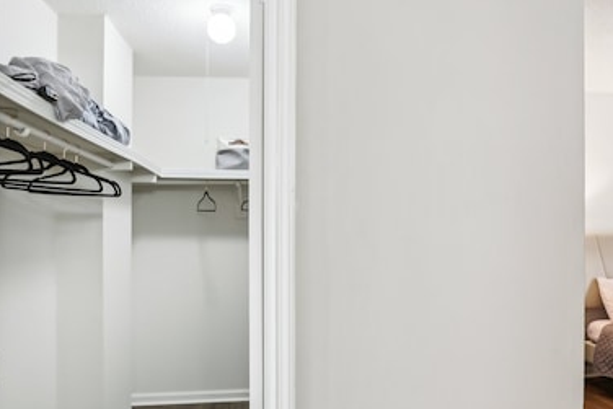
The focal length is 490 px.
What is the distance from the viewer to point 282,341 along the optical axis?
1061 mm

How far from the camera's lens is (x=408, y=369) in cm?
110

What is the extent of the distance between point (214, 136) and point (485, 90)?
318cm

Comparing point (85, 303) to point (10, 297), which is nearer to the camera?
point (10, 297)

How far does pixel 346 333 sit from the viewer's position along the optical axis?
43.4 inches

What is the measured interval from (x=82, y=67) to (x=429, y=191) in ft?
8.28

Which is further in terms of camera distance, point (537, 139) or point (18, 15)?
point (18, 15)

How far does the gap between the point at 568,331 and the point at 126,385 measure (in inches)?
111

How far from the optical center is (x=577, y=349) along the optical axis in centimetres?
113

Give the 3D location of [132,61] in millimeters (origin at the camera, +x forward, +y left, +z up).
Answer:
(3754, 1241, 1038)

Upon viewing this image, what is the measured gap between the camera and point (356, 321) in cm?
110

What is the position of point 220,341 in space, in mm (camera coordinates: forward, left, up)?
(3856, 654, -1080)

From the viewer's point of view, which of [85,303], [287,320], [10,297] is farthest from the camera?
[85,303]

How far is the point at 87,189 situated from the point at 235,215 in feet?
4.24

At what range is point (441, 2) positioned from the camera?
1.14m

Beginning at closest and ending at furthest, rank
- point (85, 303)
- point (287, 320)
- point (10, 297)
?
point (287, 320) → point (10, 297) → point (85, 303)

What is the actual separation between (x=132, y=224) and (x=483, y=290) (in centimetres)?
320

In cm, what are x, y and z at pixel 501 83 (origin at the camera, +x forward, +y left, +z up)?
(114, -47, 29)

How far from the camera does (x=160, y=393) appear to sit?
380cm

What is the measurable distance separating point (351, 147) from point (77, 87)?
137cm

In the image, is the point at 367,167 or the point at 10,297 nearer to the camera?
the point at 367,167

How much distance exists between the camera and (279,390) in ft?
3.45

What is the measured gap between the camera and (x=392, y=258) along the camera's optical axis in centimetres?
111
